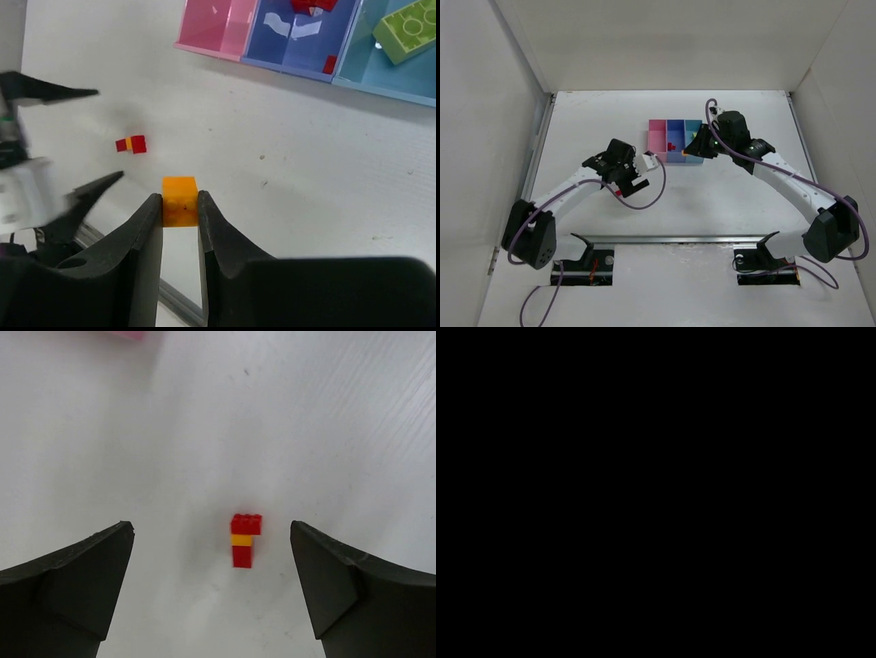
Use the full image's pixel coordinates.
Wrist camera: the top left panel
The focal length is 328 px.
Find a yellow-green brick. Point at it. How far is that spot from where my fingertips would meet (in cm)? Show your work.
Where the fingertips would meet: pixel (181, 199), depth ≈ 14.9 cm
Yellow-green brick: pixel (416, 24), depth ≈ 23.0 cm
Forward = object depth - fingertip depth = 23.0 - 14.9 = 8.1 cm
Right of the fingertips ≈ 16.5 cm
Down from the fingertips ≈ -11.4 cm
Distance = √(forward² + right² + down²) = √(8.1² + 16.5² + (-11.4)²) = 21.6 cm
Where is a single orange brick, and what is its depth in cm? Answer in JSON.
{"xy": [180, 200], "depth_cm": 14.2}
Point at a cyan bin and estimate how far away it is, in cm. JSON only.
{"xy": [390, 72], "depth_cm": 26.0}
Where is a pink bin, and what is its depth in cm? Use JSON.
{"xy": [220, 6], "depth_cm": 33.1}
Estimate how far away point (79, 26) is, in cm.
50.8
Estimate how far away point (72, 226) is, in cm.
28.2
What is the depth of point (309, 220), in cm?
31.4
